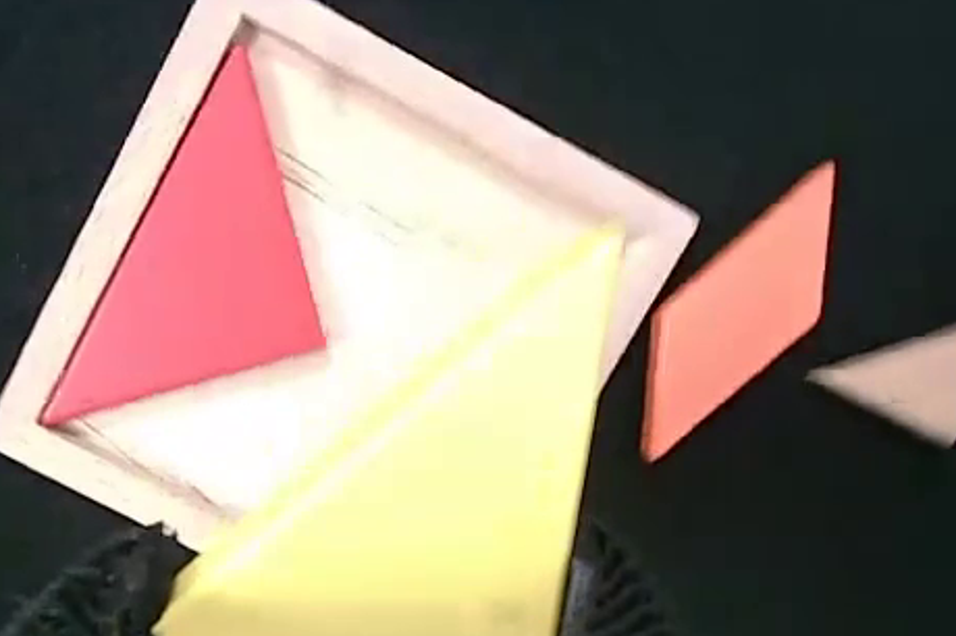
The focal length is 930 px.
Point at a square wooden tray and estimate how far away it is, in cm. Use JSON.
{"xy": [389, 250], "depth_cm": 21.8}
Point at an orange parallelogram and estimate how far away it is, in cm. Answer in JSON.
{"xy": [736, 310], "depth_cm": 21.3}
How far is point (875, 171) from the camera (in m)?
0.217
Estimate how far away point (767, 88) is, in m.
0.214
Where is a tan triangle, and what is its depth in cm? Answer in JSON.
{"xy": [917, 377], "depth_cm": 21.7}
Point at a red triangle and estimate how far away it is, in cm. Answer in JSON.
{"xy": [194, 271], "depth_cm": 21.7}
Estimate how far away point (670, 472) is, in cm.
22.8
